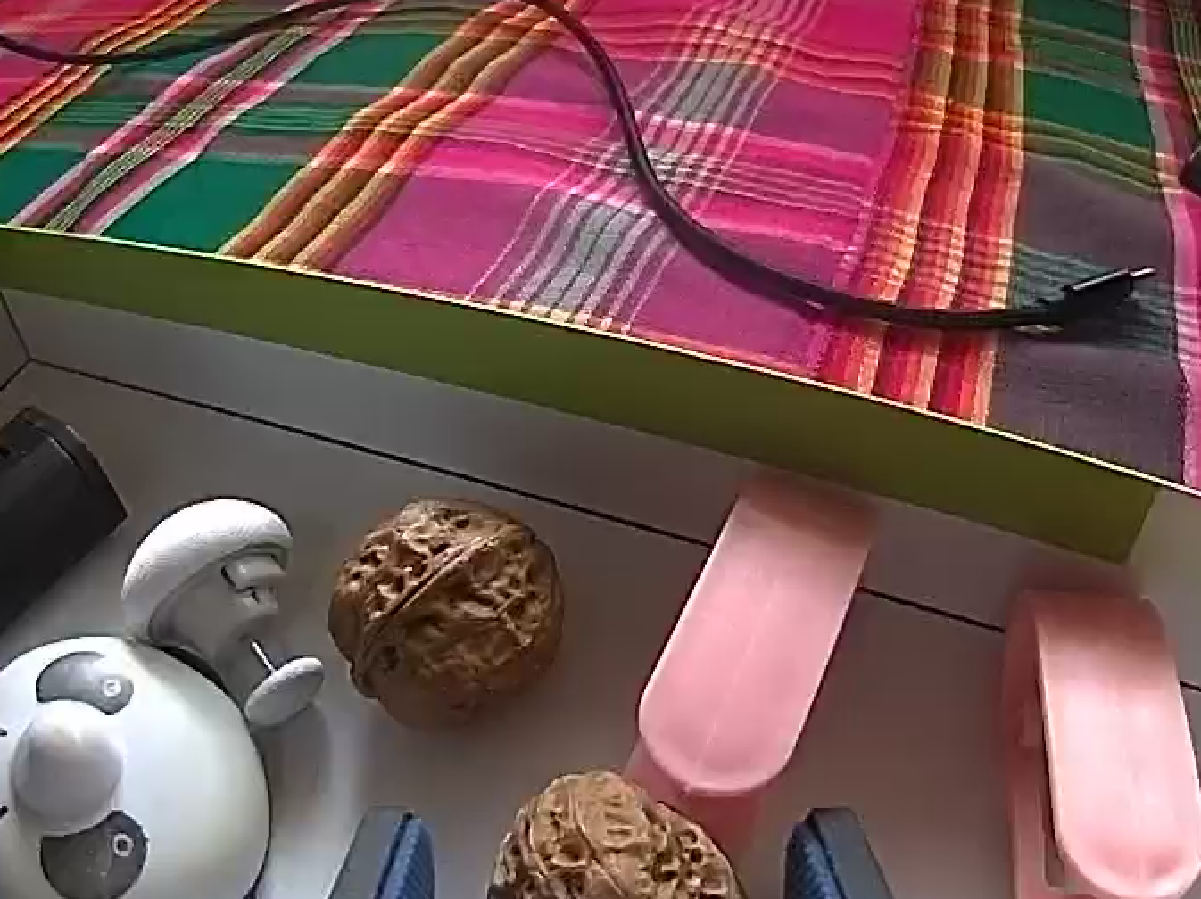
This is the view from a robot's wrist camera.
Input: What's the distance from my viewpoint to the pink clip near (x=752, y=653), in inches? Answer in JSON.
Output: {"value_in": 4.8}
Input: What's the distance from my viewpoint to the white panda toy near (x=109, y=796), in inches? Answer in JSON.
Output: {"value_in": 4.6}
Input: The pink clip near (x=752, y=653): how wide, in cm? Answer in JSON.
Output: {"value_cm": 1.8}
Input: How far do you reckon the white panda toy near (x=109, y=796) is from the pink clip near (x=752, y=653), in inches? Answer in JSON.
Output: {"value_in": 3.0}
